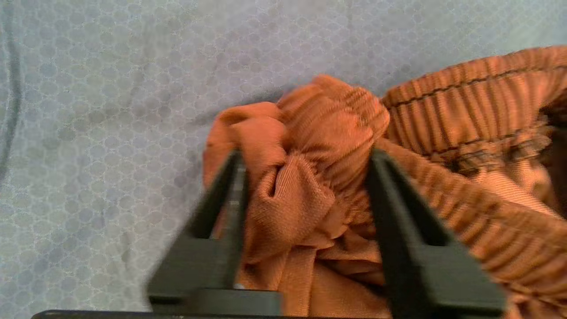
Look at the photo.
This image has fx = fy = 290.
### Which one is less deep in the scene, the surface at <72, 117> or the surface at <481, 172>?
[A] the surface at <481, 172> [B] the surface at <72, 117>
[A]

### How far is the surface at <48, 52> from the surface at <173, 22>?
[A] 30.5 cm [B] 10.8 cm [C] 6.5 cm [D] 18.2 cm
[C]

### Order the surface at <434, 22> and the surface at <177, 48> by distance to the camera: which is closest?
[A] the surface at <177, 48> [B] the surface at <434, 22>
[A]

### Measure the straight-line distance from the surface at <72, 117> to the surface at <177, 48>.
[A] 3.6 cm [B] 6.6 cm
[B]

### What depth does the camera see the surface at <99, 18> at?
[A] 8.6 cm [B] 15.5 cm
[B]

